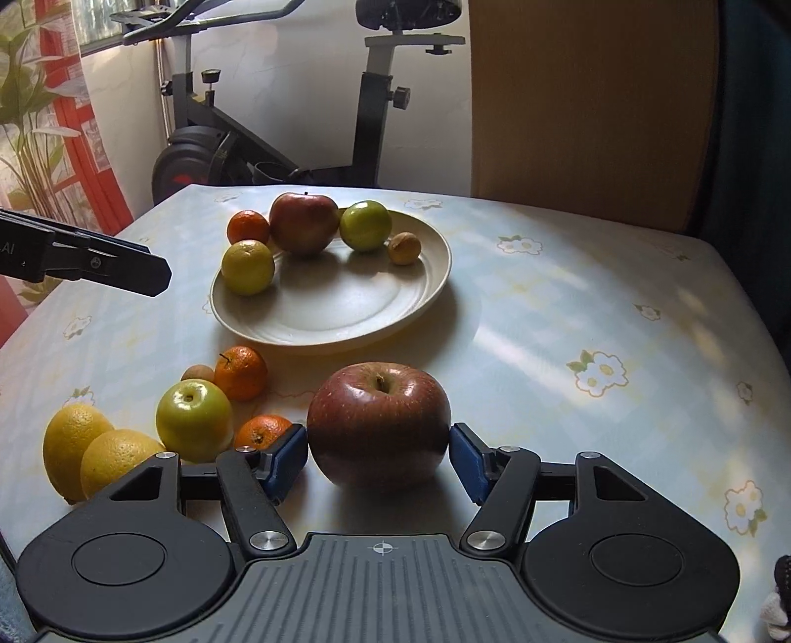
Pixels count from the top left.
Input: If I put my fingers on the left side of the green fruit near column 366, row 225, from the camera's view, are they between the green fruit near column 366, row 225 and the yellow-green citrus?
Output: Yes.
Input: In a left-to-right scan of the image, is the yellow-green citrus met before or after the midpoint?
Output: Before.
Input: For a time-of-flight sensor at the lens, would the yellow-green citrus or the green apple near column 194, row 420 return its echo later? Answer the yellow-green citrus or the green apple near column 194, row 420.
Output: The yellow-green citrus.
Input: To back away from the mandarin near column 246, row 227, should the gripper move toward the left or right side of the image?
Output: Right.
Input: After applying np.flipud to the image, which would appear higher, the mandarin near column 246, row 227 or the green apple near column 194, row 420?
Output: The green apple.
